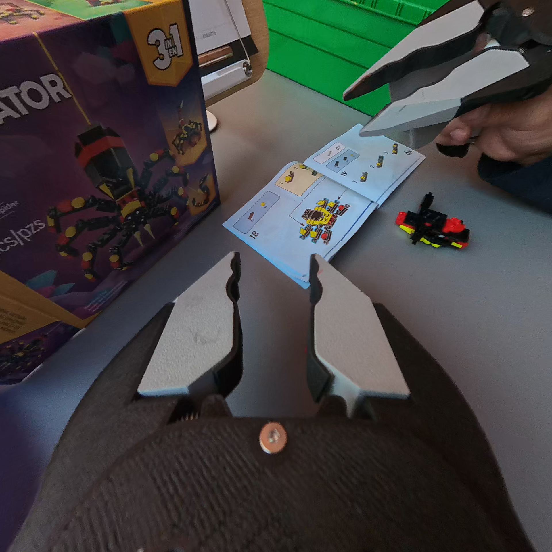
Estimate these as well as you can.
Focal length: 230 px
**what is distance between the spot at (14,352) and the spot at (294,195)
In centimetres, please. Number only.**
23.1

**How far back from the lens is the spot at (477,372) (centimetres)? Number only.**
17.3

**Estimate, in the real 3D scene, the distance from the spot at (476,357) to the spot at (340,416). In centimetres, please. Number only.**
18.7

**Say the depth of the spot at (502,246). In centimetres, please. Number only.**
23.6

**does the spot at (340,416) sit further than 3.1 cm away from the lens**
yes

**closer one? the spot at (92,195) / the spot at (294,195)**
spot at (92,195)

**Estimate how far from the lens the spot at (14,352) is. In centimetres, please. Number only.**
13.4

